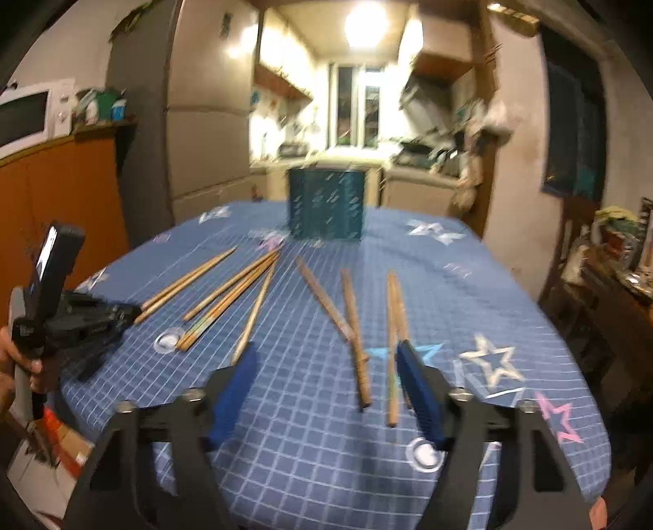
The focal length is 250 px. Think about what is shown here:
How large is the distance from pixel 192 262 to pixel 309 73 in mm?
3176

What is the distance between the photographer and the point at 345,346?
22.9 cm

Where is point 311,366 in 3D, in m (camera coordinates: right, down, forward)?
(-0.012, 0.076, 0.207)

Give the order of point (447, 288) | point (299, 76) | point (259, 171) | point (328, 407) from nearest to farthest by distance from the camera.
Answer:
1. point (328, 407)
2. point (447, 288)
3. point (259, 171)
4. point (299, 76)

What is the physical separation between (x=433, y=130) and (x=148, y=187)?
2311 millimetres

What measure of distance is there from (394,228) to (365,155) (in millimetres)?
2852

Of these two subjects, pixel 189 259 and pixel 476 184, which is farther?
pixel 476 184

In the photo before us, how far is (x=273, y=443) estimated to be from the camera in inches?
5.52

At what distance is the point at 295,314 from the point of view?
273mm

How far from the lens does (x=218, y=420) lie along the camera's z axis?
65 millimetres

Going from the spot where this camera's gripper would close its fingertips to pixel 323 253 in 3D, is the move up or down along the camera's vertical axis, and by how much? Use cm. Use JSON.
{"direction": "up", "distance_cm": 7.7}

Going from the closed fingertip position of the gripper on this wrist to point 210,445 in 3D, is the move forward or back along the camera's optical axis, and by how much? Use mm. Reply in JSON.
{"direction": "back", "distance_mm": 72}

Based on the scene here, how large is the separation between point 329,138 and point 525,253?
2870 millimetres

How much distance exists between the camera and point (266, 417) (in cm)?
15.9

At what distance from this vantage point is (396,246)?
46.2 cm

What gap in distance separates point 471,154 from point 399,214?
2.980ft

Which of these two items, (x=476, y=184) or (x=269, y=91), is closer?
(x=476, y=184)

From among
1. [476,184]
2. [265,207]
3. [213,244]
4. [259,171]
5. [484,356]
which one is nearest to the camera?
[484,356]

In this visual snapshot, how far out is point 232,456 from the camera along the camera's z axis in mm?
127

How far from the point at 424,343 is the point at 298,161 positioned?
2.44 m

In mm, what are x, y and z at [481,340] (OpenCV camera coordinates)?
(169, 68, 229)

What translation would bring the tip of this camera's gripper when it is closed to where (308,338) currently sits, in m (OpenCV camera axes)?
(-0.017, 0.023, 0.110)

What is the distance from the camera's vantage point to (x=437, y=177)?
1.39 metres

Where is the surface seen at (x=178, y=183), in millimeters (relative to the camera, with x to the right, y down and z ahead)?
(-536, -345, 762)

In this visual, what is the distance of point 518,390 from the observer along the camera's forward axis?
163 millimetres

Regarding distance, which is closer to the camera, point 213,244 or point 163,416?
point 163,416

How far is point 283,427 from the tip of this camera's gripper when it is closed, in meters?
0.08
